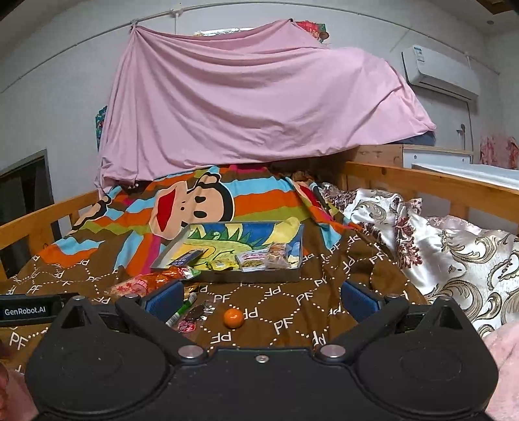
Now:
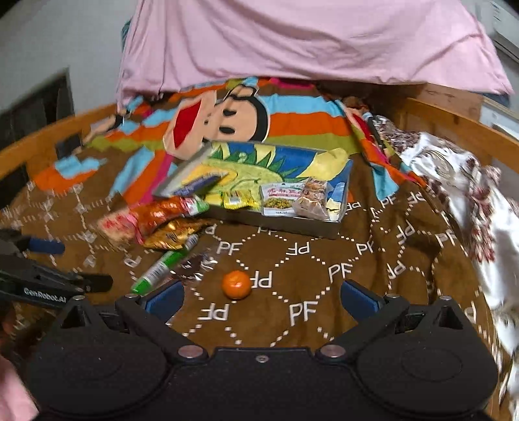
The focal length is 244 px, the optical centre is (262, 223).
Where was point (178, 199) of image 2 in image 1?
[175, 268]
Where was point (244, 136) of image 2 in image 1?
[214, 218]
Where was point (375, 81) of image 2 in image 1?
[316, 154]
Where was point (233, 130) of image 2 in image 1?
[205, 214]
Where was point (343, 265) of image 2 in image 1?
[306, 293]
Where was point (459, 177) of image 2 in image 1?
[389, 216]
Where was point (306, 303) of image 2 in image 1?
[284, 319]
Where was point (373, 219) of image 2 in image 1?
[324, 261]
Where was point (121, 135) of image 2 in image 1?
[109, 220]
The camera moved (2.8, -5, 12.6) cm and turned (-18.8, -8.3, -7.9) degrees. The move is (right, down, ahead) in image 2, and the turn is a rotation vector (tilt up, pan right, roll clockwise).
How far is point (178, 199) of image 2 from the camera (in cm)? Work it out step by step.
Same point in image 1: (175, 268)
Lens distortion: too large to triangulate
Depth by eye ≈ 37.4 cm
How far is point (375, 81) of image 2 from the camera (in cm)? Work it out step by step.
Same point in image 1: (316, 154)
Lens distortion: too large to triangulate
Depth by eye ≈ 61.5 cm
